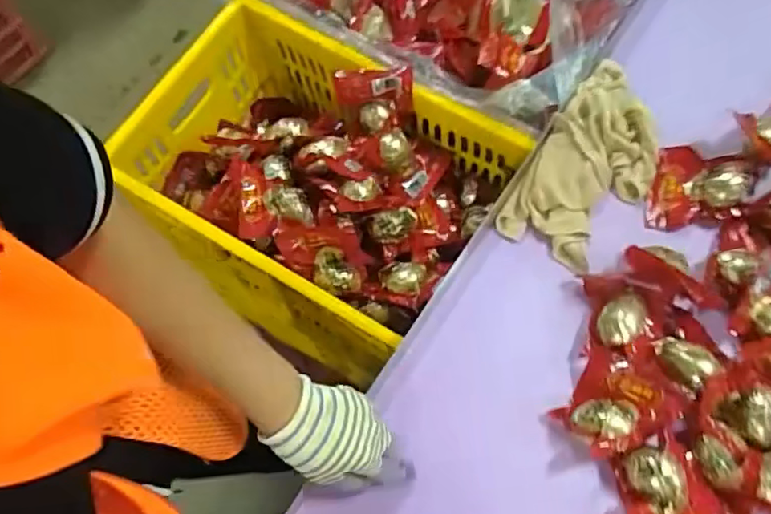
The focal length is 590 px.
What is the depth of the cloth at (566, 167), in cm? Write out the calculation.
Edges: (620, 67), (507, 239)
Real span ≈ 22.2 cm
Span in the image = √((620 - 507)² + (239 - 67)²) = 206 px
Depth = focal length · real span / span in the image = 590 · 22.2 / 206 = 63.6 cm
